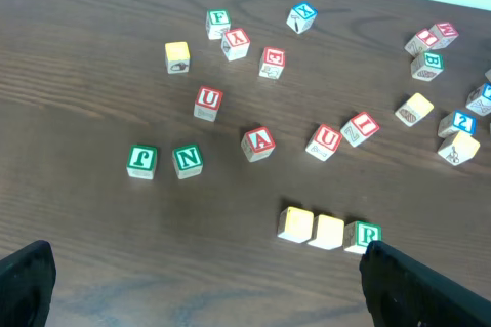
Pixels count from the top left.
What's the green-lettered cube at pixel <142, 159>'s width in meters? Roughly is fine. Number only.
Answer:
0.03
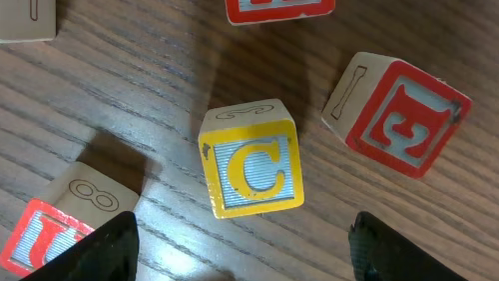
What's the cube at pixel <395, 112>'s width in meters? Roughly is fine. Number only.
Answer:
0.04
